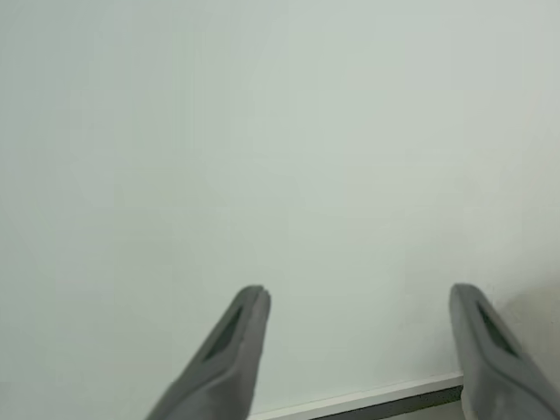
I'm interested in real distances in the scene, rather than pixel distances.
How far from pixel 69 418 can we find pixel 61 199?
1.069 feet

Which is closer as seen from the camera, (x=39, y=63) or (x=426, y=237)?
(x=39, y=63)

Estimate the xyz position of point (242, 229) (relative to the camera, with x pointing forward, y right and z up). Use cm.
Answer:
(58.4, -4.7, -2.5)

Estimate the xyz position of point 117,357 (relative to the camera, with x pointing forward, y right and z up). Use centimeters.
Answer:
(61.1, -21.8, -19.9)

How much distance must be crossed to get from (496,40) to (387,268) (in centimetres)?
34.4

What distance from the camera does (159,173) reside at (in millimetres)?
535

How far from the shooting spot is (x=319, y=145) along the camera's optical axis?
0.56 m

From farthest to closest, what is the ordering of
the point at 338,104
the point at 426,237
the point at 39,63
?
the point at 426,237 > the point at 338,104 > the point at 39,63

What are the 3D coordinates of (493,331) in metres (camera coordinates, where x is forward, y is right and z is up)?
(0.087, 0.045, -0.025)

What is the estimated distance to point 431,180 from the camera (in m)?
0.62

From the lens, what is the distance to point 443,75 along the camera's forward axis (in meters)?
0.57

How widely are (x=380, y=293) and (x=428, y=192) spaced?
175 mm

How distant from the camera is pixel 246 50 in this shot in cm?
50.8

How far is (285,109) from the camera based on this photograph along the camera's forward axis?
1.773ft

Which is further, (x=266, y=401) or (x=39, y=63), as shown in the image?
(x=266, y=401)

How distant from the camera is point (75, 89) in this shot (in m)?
0.49

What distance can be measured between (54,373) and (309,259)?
0.36 metres

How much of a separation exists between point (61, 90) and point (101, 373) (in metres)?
0.36

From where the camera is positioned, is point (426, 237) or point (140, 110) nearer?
point (140, 110)

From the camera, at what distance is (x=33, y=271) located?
543 millimetres

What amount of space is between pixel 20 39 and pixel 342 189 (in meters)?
0.37

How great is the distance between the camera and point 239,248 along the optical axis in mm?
592

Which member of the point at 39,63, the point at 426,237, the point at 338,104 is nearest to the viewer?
the point at 39,63
